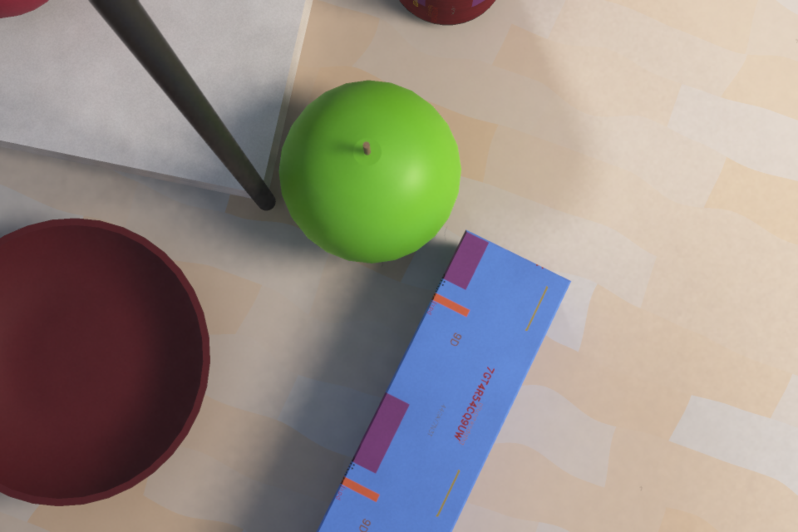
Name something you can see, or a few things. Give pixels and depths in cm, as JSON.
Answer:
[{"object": "bowl", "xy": [93, 361], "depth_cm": 39.4}]

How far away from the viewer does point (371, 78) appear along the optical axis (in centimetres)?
41.4

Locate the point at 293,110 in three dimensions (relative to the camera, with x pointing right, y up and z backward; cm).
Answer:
(-4.8, 7.1, -41.2)

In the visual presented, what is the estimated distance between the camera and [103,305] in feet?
1.303

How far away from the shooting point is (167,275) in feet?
1.256

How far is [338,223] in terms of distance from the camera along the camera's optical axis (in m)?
0.347

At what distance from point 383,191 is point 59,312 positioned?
16.1cm

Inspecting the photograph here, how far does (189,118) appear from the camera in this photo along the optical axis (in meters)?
0.263

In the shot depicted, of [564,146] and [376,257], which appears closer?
[376,257]

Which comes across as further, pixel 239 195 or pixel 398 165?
pixel 239 195

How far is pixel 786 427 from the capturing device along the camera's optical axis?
394 millimetres

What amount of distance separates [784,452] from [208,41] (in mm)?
309

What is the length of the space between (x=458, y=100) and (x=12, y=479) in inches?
9.86

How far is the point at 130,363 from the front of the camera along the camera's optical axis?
0.394 metres

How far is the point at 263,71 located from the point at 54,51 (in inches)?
3.65

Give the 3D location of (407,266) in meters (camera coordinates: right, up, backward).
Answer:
(0.004, 0.000, -0.403)

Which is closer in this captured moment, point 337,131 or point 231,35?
point 337,131

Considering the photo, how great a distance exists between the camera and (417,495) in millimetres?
352
